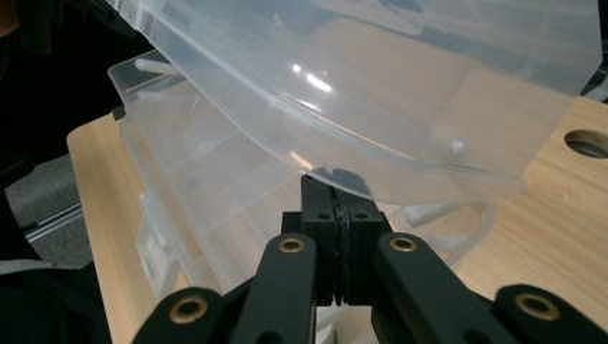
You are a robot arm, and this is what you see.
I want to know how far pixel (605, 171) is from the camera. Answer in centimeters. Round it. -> 32 cm
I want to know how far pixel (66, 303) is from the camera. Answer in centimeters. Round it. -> 33 cm
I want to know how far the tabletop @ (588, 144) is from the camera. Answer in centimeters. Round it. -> 36 cm
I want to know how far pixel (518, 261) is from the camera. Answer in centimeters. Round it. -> 27 cm
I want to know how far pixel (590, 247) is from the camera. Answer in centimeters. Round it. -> 27 cm
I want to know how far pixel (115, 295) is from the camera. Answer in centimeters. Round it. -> 30 cm
